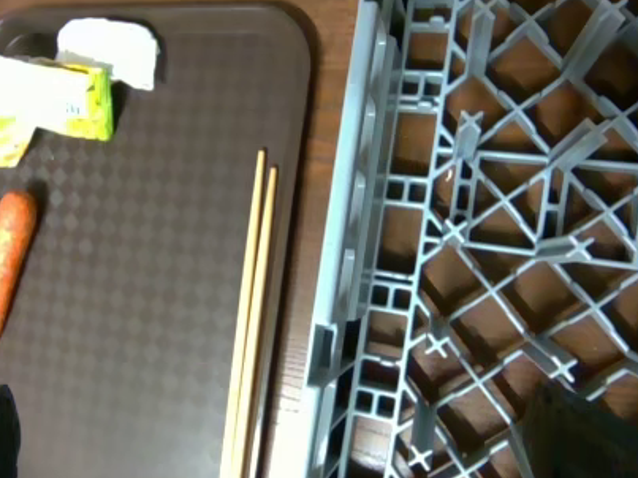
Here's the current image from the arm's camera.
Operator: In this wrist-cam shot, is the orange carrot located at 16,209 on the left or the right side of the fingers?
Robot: Left
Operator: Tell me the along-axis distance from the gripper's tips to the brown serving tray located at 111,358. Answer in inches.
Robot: Approx. 9.7 inches
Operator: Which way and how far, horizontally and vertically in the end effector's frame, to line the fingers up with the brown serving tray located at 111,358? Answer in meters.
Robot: Left: 0.129 meters / down: 0.175 meters
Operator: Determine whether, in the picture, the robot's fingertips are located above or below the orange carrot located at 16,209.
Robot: Below
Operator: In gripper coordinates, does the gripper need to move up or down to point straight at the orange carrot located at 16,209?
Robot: Down
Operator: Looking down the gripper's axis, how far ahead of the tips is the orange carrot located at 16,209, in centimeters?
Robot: Approx. 29.8 centimeters
